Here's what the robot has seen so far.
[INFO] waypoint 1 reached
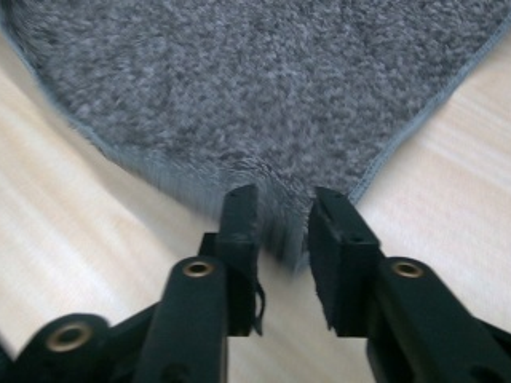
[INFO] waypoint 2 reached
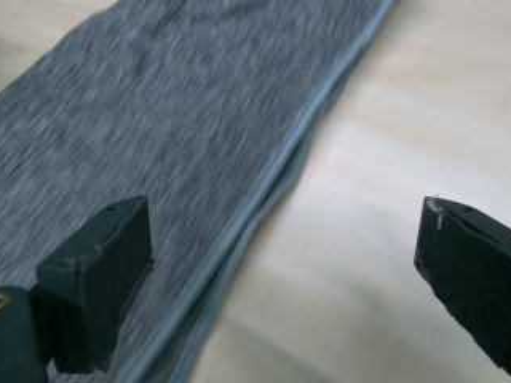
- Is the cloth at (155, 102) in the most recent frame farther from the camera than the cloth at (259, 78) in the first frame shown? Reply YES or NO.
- NO.
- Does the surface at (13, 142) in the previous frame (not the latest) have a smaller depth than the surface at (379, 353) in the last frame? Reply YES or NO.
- NO.
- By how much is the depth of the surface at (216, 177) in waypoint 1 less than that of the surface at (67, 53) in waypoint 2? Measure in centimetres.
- 2.6 cm.
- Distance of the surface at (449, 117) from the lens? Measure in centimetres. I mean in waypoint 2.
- 14.7 cm.
